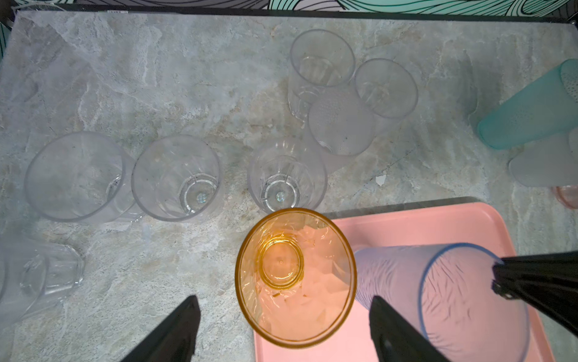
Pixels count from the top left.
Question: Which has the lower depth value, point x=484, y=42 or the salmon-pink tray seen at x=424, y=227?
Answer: the salmon-pink tray seen at x=424, y=227

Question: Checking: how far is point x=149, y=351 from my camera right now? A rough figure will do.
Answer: 6 centimetres

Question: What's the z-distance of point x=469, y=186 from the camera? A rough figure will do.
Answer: 34 centimetres

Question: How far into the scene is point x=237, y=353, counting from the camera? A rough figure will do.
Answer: 24 centimetres

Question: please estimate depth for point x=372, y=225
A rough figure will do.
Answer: 30 centimetres

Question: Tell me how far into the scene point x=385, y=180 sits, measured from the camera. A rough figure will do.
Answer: 33 centimetres

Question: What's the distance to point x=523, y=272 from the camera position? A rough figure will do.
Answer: 15 centimetres

